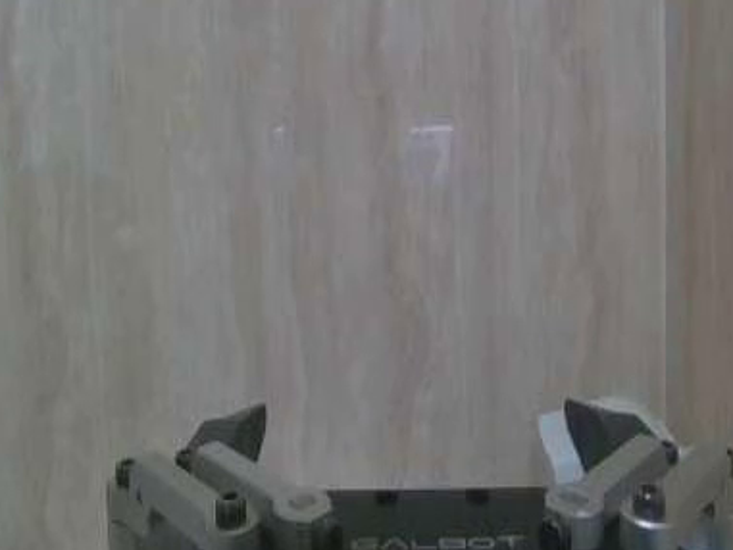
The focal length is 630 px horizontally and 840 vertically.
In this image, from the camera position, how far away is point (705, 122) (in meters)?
0.566

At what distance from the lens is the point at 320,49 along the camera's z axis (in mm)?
658

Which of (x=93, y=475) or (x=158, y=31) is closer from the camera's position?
(x=158, y=31)

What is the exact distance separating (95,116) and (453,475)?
487mm

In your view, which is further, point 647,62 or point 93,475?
point 93,475

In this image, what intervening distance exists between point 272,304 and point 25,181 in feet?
0.946

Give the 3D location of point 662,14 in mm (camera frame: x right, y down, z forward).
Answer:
(312, -207, 635)

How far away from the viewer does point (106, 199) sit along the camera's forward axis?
689mm

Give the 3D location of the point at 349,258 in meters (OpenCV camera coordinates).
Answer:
(-0.019, -0.015, 0.679)

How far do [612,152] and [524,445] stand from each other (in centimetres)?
25.5

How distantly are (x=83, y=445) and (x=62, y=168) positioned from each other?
23.3cm

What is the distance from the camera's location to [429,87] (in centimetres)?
65.5

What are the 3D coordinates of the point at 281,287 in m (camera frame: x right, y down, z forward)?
(-0.092, 0.009, 0.687)

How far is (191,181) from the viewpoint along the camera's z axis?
68.1 cm

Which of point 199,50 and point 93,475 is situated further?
point 93,475

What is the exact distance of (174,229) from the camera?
0.688 m

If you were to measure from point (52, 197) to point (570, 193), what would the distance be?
56.2cm

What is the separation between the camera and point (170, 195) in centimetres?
68.4

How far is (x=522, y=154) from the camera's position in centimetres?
65.5

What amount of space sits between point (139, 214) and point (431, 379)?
34.6 centimetres

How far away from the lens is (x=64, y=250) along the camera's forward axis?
2.292 feet
